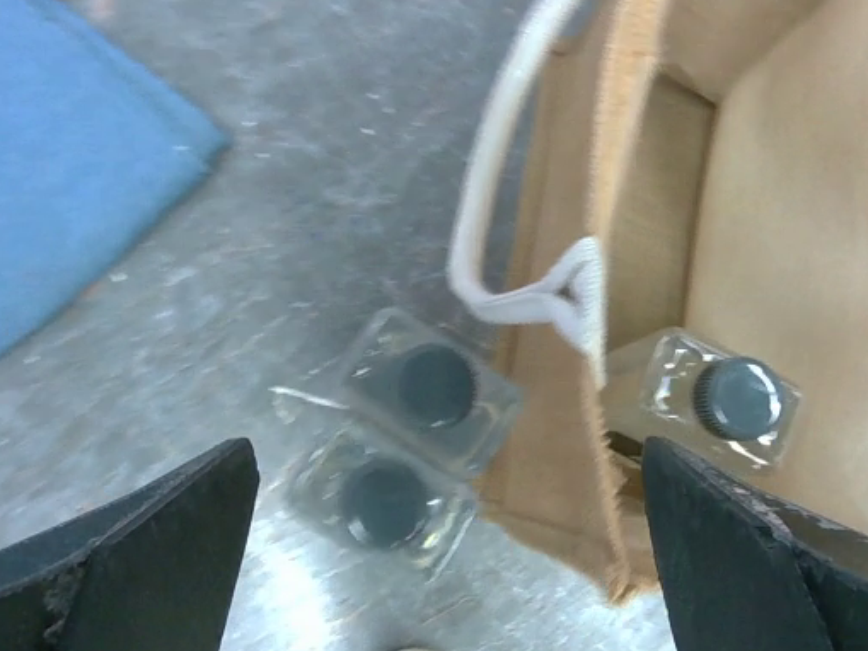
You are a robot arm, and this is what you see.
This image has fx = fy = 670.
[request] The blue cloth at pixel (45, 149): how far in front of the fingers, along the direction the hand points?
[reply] 27.7 centimetres
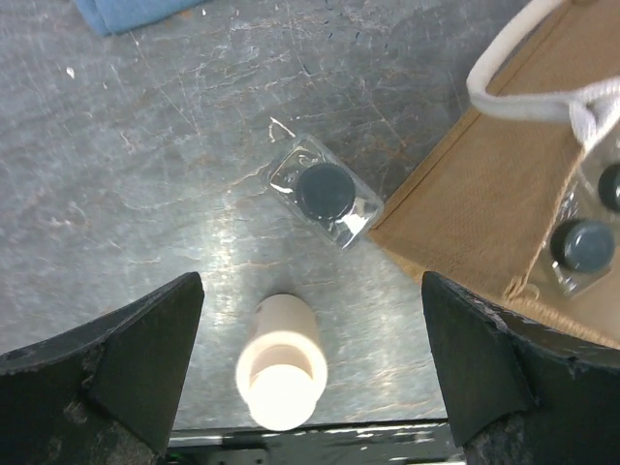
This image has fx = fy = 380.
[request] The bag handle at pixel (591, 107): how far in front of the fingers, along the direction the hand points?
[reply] 6.4 centimetres
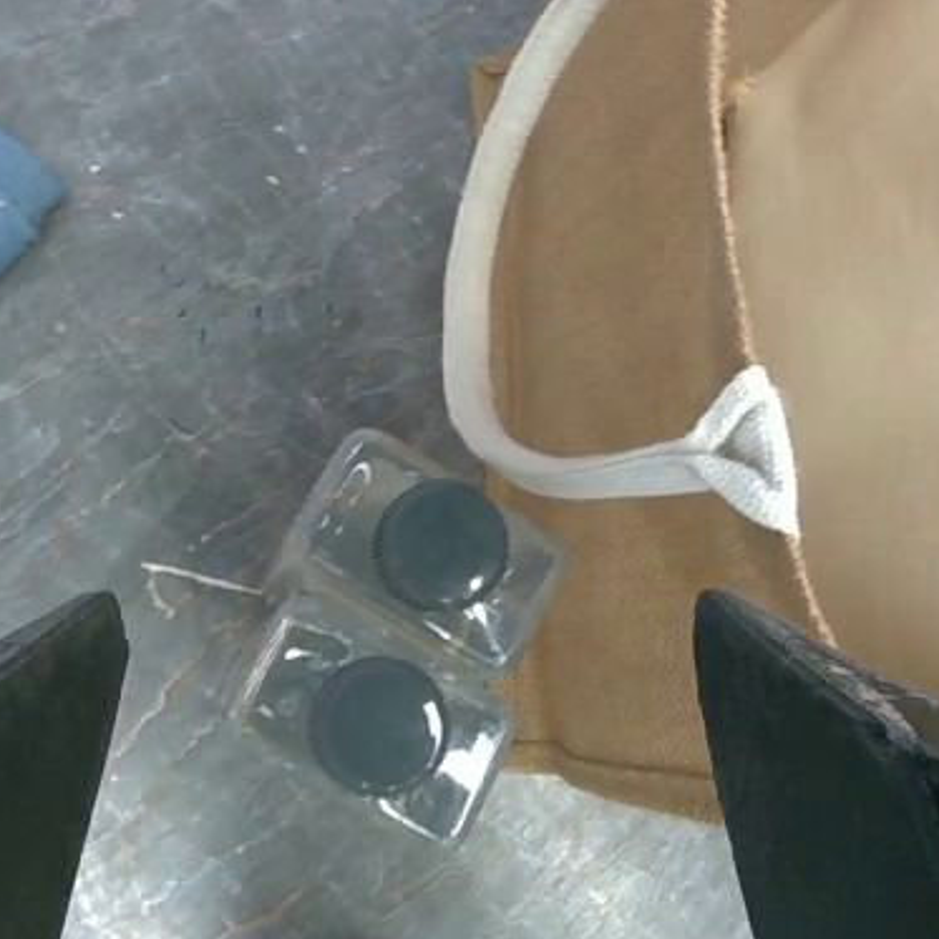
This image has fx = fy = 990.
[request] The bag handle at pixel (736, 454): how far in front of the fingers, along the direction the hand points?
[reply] 5.9 centimetres
